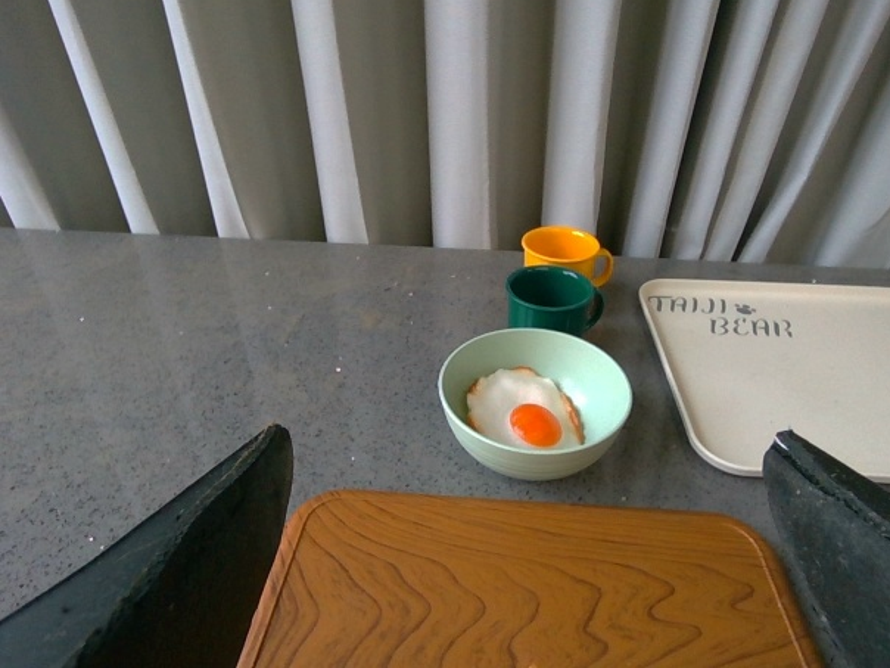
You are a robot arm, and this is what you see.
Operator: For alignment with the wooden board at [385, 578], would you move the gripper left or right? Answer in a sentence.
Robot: With the gripper as reference, the wooden board at [385, 578] sits to the left.
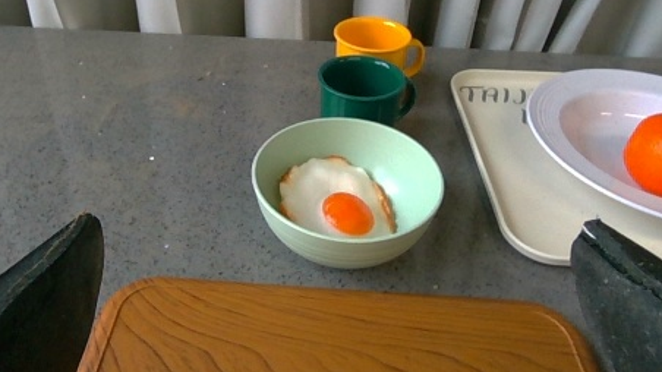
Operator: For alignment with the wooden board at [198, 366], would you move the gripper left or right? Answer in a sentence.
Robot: With the gripper as reference, the wooden board at [198, 366] sits to the left.
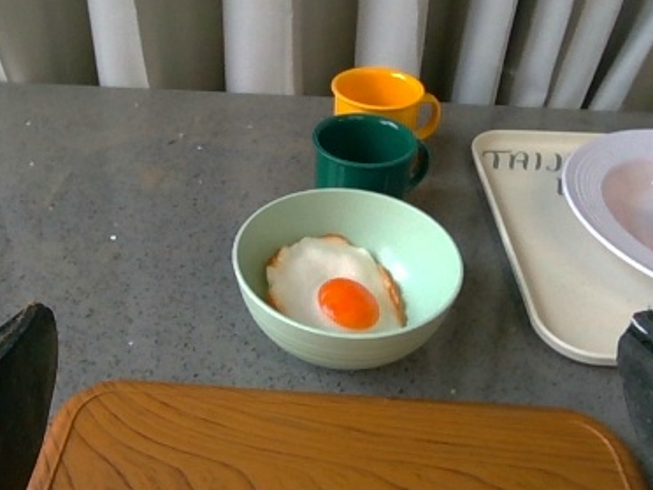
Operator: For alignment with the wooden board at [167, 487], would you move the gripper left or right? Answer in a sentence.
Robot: With the gripper as reference, the wooden board at [167, 487] sits to the left.
